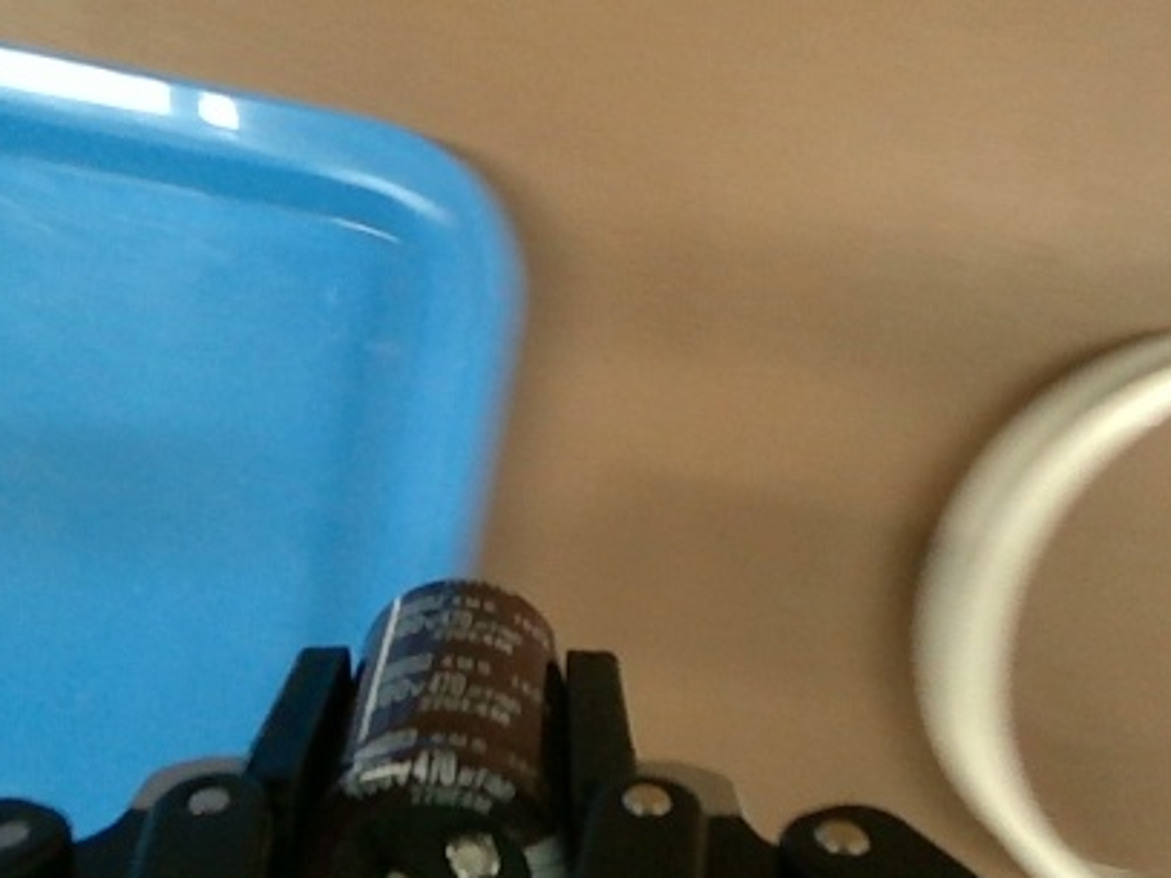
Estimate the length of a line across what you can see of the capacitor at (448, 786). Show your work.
True size ≈ 2.5 cm
Edges: (340, 758), (560, 815)
Size in pixels = √((560 − 340)² + (815 − 758)²) = 227 px
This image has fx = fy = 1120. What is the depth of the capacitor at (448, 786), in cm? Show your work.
Distance = focal length × true size / size in pixels = 1120 × 2.5 / 227 = 12.3 cm
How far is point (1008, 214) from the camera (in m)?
0.280
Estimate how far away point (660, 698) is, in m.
0.293
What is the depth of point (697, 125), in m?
0.272
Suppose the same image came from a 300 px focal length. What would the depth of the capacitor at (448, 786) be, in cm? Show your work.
Distance = focal length × true size / size in pixels = 300 × 2.5 / 227 = 3.3 cm
